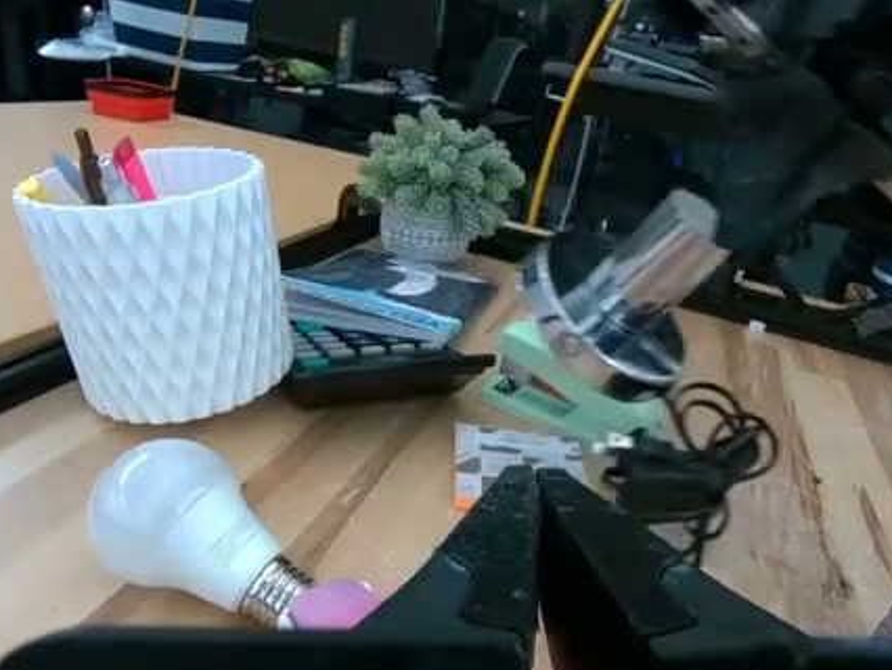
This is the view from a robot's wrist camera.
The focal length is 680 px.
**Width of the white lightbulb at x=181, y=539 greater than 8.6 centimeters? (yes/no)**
No.

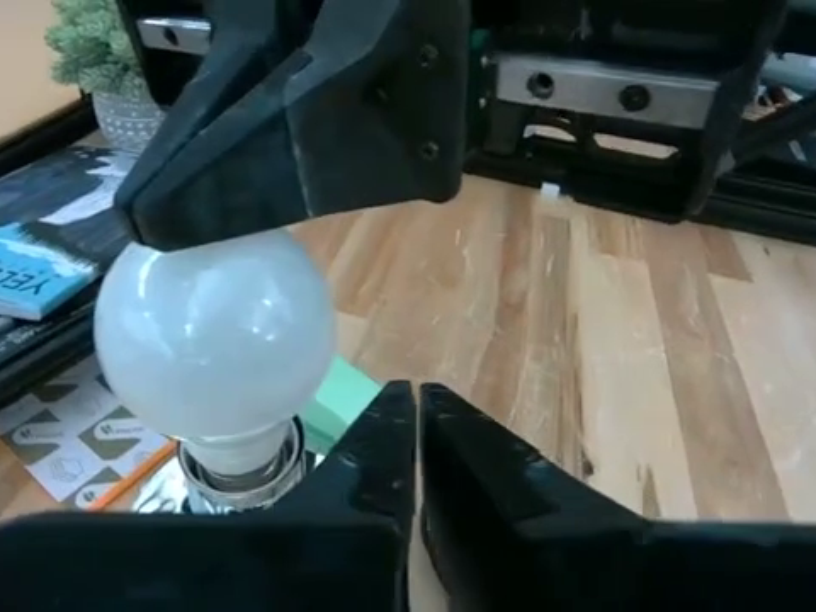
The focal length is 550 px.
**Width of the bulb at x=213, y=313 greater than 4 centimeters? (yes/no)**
Yes.

